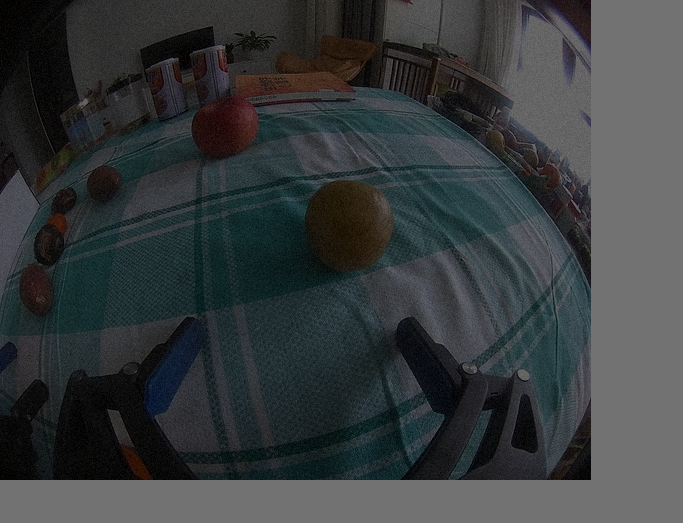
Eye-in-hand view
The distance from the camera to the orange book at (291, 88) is 30.5 centimetres.
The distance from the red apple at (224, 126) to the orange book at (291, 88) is 21.5 centimetres.
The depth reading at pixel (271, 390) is 9.2 centimetres.
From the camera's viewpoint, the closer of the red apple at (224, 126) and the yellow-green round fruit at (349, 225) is the yellow-green round fruit.
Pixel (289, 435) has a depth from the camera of 7.9 centimetres.
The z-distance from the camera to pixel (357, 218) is 10.1 centimetres.
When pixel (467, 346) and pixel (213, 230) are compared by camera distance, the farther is pixel (213, 230).
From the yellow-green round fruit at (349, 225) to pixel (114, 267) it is 16.7 centimetres.
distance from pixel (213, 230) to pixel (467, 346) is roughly 18.0 centimetres
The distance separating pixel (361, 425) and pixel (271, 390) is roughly 4.6 centimetres.
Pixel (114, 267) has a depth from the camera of 13.1 centimetres.
